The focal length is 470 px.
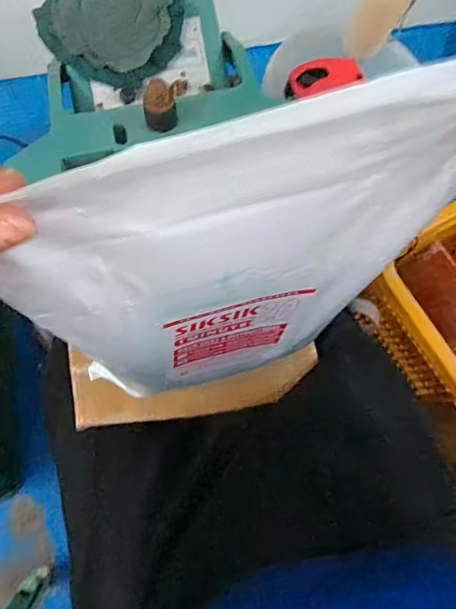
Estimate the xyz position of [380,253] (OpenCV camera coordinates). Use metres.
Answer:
(0.084, -0.032, 0.269)

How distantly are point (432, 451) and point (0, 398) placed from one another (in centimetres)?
81.2

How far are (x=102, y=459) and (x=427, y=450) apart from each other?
33.9 centimetres

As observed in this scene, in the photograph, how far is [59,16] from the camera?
425mm

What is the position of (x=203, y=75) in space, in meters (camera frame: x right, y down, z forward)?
(-0.028, -0.256, 0.477)

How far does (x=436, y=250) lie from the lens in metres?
0.778

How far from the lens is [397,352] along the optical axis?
71.1 centimetres

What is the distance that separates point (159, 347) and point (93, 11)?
0.372 metres

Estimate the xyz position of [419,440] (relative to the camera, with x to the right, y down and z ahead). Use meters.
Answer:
(0.192, 0.128, 0.538)

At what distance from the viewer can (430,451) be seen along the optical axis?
20.97 inches

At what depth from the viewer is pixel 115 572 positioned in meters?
0.483

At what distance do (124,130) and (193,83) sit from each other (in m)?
0.113

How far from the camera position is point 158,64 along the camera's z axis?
0.459 m

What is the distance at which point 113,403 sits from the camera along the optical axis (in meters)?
0.533

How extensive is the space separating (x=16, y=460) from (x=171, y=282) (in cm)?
94.3

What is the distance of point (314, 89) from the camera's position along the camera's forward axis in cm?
67.6

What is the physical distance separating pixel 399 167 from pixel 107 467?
0.457m

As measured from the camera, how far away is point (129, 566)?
1.569 feet
